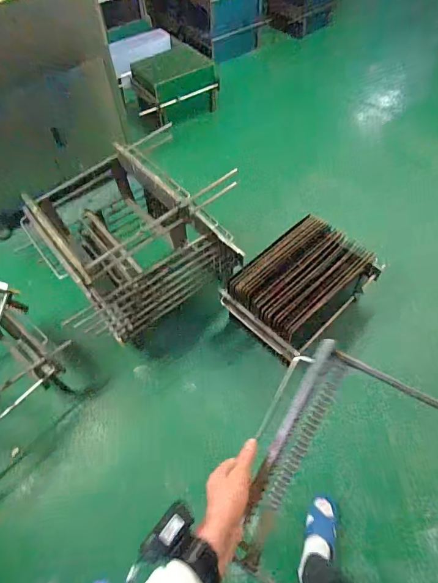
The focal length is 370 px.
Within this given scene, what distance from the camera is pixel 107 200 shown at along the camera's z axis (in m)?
1.423

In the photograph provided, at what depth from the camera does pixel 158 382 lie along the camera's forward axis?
4.904 feet

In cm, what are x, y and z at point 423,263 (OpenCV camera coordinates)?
(80.7, -11.0, 144.6)

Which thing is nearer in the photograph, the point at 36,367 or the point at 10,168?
the point at 36,367

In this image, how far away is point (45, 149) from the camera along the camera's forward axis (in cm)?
193.8

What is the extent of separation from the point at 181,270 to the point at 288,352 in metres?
0.509

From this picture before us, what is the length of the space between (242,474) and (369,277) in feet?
4.031

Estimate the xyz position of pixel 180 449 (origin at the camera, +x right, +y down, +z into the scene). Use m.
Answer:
(-0.153, 0.624, 1.442)

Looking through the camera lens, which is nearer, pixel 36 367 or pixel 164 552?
pixel 164 552

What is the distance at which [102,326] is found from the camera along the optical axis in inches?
53.35

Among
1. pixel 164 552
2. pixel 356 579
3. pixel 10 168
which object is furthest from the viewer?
pixel 10 168

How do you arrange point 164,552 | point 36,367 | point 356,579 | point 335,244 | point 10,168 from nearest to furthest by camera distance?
point 164,552 → point 356,579 → point 36,367 → point 335,244 → point 10,168

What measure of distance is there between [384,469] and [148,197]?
1.324 meters

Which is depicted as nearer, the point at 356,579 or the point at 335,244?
the point at 356,579

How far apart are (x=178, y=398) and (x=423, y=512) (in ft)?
3.013

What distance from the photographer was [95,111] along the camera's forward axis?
1.981 metres

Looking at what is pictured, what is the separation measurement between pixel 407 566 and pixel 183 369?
38.63 inches

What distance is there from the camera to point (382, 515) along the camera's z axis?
123.1cm

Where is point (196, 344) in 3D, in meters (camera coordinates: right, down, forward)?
(-0.095, 0.219, 1.515)

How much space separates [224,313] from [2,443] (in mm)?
938

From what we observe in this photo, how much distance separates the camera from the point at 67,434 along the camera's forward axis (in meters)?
1.431

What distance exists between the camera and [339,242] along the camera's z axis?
1.527m

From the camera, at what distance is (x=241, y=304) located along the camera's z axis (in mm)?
1465
